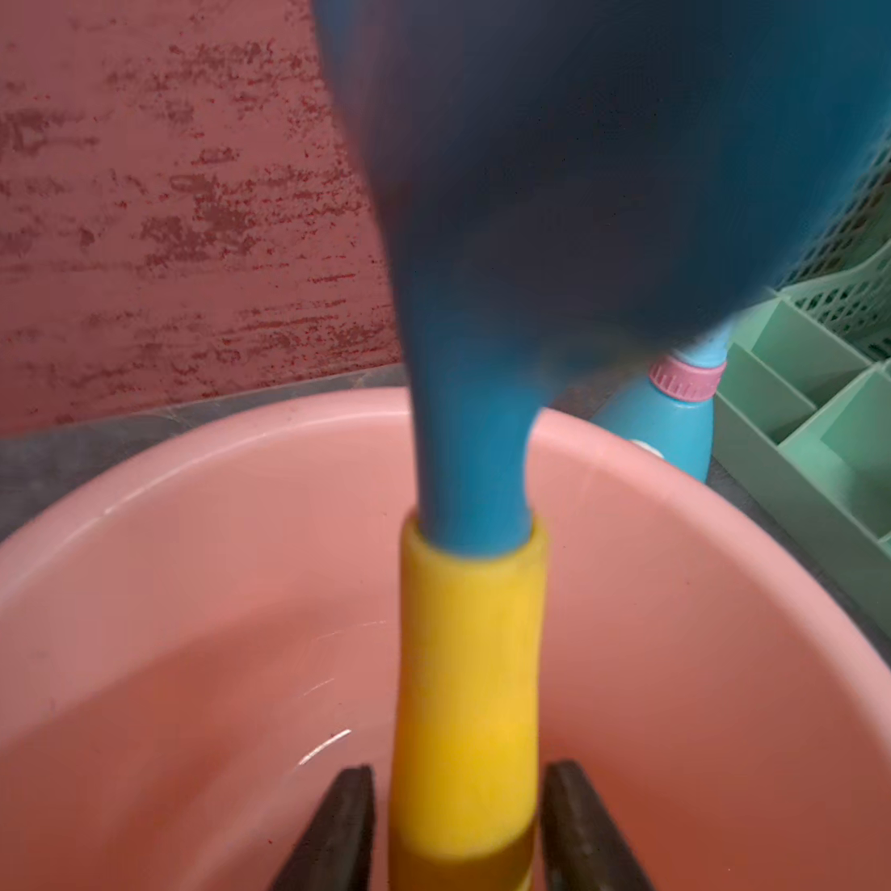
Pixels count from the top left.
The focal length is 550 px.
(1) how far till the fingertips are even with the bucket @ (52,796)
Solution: Roughly 2.1 cm
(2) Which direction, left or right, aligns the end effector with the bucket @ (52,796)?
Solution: Left
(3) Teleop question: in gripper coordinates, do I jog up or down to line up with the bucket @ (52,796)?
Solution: Down
